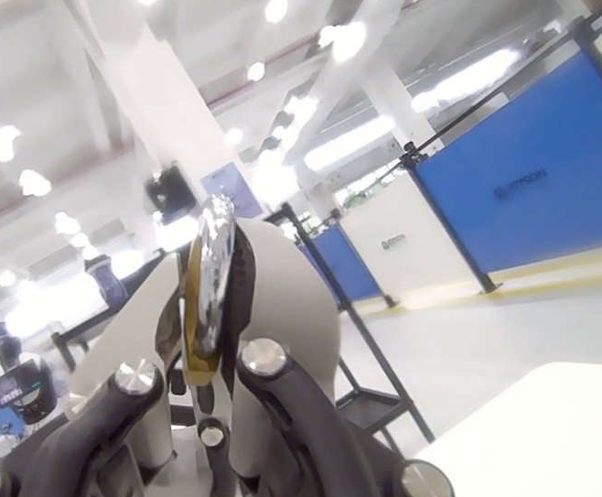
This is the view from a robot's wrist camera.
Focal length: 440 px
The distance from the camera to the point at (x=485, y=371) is 2.38 m.
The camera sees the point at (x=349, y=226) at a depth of 4.61 m.
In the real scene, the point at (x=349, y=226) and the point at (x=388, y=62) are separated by 2.99 m, point to point.
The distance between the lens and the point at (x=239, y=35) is 4.75 m.
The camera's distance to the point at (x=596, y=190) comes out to 2.47 m.
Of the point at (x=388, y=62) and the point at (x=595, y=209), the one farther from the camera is the point at (x=388, y=62).
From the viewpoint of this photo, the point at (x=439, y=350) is 3.02 m away.
